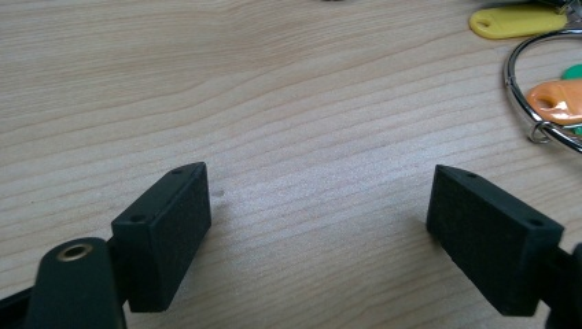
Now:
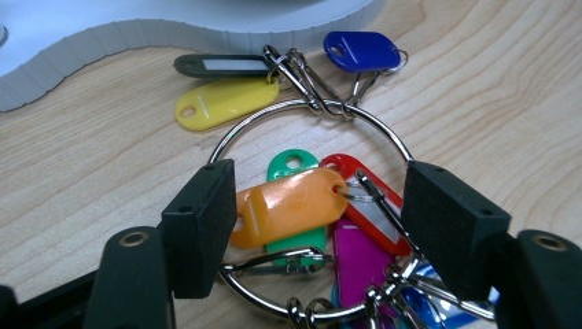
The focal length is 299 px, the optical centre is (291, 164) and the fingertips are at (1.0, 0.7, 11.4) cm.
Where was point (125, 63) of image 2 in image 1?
out of view
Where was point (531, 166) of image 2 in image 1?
out of view
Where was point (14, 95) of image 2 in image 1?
out of view
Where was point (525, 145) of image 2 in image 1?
out of view
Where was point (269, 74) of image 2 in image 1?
[564, 7]
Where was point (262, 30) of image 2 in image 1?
out of view
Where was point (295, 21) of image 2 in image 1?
out of view
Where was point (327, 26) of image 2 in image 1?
out of view
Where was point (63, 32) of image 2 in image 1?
out of view
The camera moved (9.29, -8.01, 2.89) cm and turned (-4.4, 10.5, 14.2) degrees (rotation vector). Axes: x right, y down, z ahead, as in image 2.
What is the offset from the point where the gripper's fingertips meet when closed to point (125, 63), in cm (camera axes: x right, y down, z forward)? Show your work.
Match in image 1: out of view, so can't triangulate
Estimated depth ≈ 14.2 cm
Right of the camera = (x − centre x) × depth / focal length = (125 − 291) × 14.2 / 299 = -7.9 cm
Down from the camera = (y − centre y) × depth / focal length = (63 − 164) × 14.2 / 299 = -4.8 cm
From the fingertips = (right, down, depth) − fingertips = (-7.9, -4.8, 14.2) − (1.0, 0.7, 11.4) = (-8.9, -5.5, 2.8) cm
Between the fingers? no
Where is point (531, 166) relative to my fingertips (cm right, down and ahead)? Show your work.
Match in image 1: out of view, so can't triangulate
Estimated depth ≈ 13.0 cm
Right of the camera ≈ 10.6 cm
Down from the camera ≈ 0.1 cm
From the fingertips = (right, down, depth) − fingertips = (10.6, 0.1, 13.0) − (1.0, 0.7, 11.4) = (9.6, -0.6, 1.6) cm
Between the fingers? no
